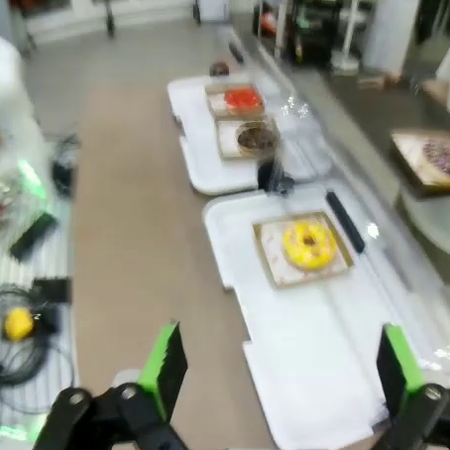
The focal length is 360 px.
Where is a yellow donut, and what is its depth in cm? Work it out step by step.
Location: (309, 245)
Opposite edges: (283, 245), (336, 245)
Size in pixels = 336 - 283 = 53 px
Actual size ≈ 9.1 cm
Distance from the camera = focal length × actual size / size in pixels = 360 × 9.1 / 53 = 61.8 cm
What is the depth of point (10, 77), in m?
0.63
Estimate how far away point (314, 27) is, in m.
2.84
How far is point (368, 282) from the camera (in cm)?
60.3
